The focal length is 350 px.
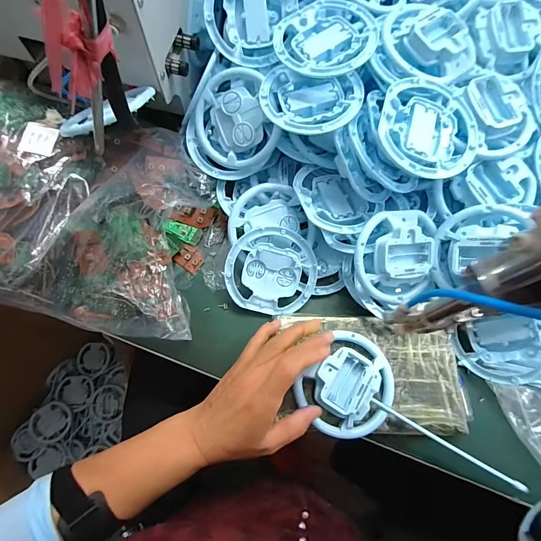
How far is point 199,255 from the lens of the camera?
43.4 cm

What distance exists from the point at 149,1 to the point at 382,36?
0.759 feet

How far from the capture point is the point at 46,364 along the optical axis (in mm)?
953

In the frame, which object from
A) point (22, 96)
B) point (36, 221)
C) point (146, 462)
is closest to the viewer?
point (146, 462)

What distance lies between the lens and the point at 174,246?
0.43m

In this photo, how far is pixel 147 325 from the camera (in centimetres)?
37.9

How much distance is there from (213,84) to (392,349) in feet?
1.20

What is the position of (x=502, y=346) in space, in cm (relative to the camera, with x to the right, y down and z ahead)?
(25.5, 8.4, 38.2)

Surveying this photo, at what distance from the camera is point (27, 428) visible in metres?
0.94

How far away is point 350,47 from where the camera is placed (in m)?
0.36

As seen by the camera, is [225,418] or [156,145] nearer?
[225,418]

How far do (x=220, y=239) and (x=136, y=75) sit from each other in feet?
0.68

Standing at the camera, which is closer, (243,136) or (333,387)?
(333,387)

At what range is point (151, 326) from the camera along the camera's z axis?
1.254 feet

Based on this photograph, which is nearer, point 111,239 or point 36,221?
point 36,221

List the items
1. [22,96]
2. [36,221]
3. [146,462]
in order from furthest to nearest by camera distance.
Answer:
[22,96] > [36,221] > [146,462]

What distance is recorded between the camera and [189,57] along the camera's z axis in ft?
1.44

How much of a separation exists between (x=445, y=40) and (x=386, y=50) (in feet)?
0.19

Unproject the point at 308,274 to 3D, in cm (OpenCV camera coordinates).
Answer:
(4.6, 0.5, 41.1)

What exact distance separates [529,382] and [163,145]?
48.9cm

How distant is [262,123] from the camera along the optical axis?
394 mm

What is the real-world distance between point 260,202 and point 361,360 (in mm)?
217

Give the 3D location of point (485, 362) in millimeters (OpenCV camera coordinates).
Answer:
(243, 104, 391)
